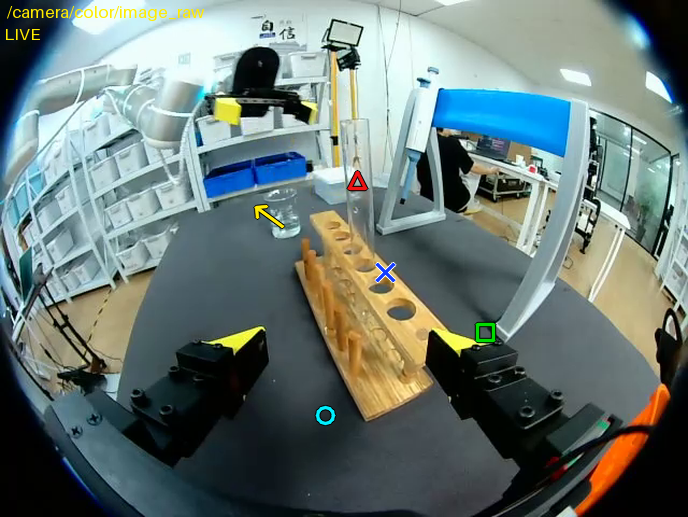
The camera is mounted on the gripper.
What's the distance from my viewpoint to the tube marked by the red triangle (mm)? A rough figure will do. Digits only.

165

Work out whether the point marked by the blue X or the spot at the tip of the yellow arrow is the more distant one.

spot at the tip of the yellow arrow

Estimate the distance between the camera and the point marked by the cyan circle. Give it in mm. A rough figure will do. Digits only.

160

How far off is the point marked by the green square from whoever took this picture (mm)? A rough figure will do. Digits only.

220

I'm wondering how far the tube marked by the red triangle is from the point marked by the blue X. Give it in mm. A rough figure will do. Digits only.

81

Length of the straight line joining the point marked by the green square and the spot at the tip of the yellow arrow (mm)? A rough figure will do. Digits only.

606

